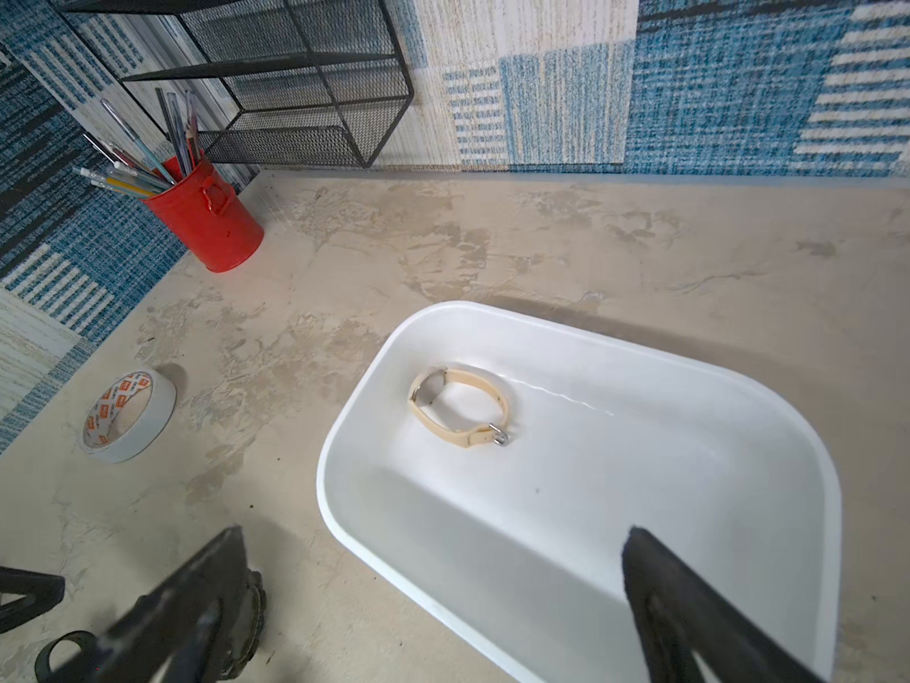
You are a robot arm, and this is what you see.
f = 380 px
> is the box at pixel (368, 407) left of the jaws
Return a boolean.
true
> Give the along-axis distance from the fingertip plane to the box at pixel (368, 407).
16.0 centimetres
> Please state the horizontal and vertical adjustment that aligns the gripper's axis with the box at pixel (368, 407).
4.9 centimetres to the left, 7.5 centimetres down
